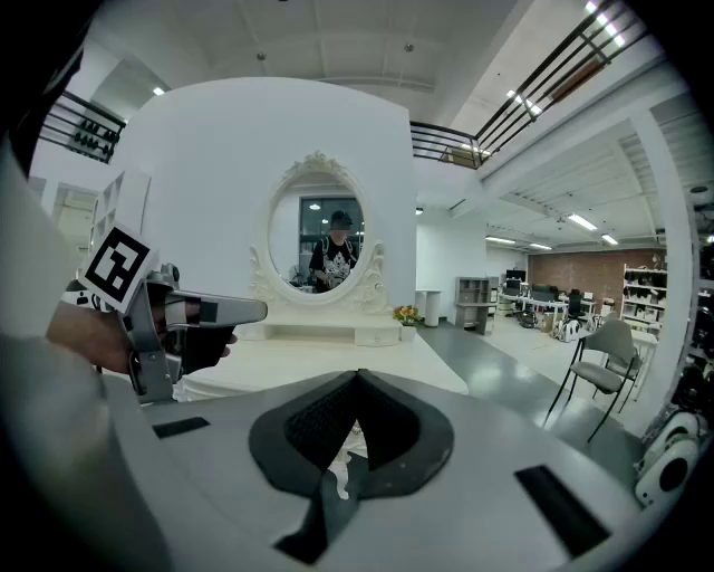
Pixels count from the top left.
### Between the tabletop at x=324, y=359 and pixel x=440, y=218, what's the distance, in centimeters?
371.4 cm

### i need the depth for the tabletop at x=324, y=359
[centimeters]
51.6 cm

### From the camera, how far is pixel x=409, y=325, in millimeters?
650 mm

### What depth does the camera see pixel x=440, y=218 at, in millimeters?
3258 mm

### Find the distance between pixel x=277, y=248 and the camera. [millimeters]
732 mm

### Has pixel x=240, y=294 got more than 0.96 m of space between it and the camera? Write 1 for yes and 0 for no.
0

